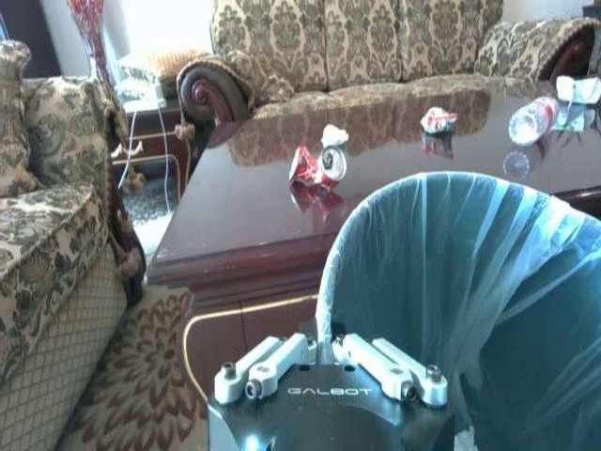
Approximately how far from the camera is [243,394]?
12.1 centimetres

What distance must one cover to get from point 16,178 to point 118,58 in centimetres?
168.8

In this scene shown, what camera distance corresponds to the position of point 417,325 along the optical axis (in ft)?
0.83

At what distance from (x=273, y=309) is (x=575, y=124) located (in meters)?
0.86

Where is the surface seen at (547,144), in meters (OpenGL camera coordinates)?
(0.566, 0.144, -0.705)

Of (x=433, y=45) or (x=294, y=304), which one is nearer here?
(x=294, y=304)

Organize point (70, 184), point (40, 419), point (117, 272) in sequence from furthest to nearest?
1. point (117, 272)
2. point (70, 184)
3. point (40, 419)

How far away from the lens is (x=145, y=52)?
195.8cm

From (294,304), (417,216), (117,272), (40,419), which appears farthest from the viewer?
(117,272)

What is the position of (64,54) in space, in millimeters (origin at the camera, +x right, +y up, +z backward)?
(-1764, 948, -2241)

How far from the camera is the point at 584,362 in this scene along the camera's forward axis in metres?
0.21

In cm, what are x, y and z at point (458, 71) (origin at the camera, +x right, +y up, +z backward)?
(113.0, 85.1, -222.6)

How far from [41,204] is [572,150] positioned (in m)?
1.33

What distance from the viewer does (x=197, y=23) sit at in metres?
2.28

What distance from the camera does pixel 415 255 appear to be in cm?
24.1

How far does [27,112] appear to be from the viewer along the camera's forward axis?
3.293 ft

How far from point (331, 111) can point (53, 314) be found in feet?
3.31

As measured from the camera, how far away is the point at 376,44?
2157mm

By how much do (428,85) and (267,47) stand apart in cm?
107.8

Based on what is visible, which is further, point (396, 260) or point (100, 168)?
point (100, 168)

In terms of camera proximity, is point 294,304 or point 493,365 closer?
point 493,365

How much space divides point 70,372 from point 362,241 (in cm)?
101.6

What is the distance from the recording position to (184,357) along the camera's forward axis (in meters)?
0.56
